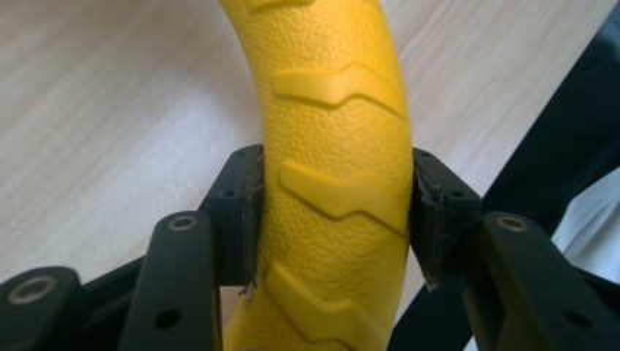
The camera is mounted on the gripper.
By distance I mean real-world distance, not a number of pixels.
the spot at (532, 107) / the spot at (562, 65) distance	4 cm
viewer distance to the spot at (562, 65)	21 cm
depth to the spot at (133, 177)	15 cm
distance camera to the spot at (60, 256)	14 cm
the spot at (222, 78) camera distance	16 cm
the spot at (342, 230) vs the spot at (532, 107) farther	the spot at (532, 107)
